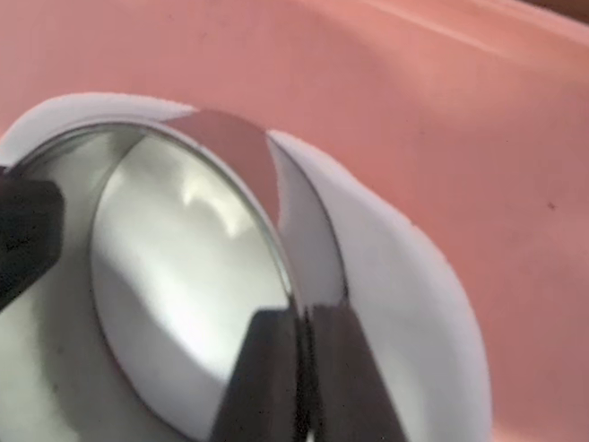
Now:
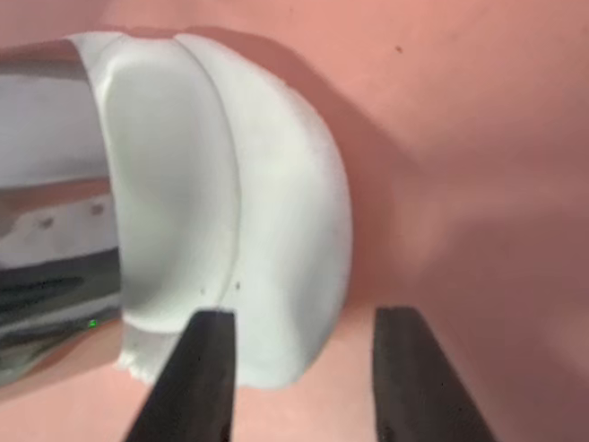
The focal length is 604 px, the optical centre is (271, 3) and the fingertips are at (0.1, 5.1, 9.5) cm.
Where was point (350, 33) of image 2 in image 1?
[493, 176]
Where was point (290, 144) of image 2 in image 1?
[411, 274]
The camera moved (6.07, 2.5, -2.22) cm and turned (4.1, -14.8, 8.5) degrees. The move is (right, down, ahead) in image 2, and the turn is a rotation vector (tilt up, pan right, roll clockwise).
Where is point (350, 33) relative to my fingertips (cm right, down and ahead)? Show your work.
Same point in image 1: (493, 176)
Lens distortion: small
Corrected for the turn = (493, 176) rotated by (-4.1, 14.8, -8.5) degrees = (734, 200)
Disparity in x = 734 - 350 = 384 px
Pixels from centre = 734 - 271 = 463 px
Depth = (focal length · move right - pixels from centre · move ahead) / disparity = (604 · 6.07 - 463 · (-2.22)) / 384 = (3666.28 - (-1027.86)) / 384 = 4694.14 / 384 = 12.2 cm
Right of the camera = (x - centre x) · depth / focal length = (350 - 271) · 12.2 / 604 = 1.6 cm
Down from the camera = (y - centre y) · depth / focal length = (33 - 3) · 12.2 / 604 = 0.6 cm
From the fingertips = (right, down, depth) - fingertips = (1.6, 0.6, 12.2) - (0.1, 5.1, 9.5) = (1.5, -4.5, 2.7) cm
Would closing now pinch that exact spot? no
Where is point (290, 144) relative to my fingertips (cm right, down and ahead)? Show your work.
Same point in image 1: (411, 274)
Lens distortion: small
Corrected for the turn = (411, 274) rotated by (-4.1, 14.8, -8.5) degrees = (649, 322)
Disparity in x = 649 - 290 = 359 px
Pixels from centre = 649 - 271 = 378 px
Depth = (focal length · move right - pixels from centre · move ahead) / disparity = (604 · 6.07 - 378 · (-2.22)) / 359 = (3666.28 - (-839.16)) / 359 = 4505.44 / 359 = 12.5 cm
Right of the camera ≈ 0.4 cm
Down from the camera ≈ 2.7 cm
From the fingertips = (right, down, depth) - fingertips = (0.4, 2.7, 12.5) - (0.1, 5.1, 9.5) = (0.3, -2.4, 3.0) cm
Would closing now pinch that exact spot? no
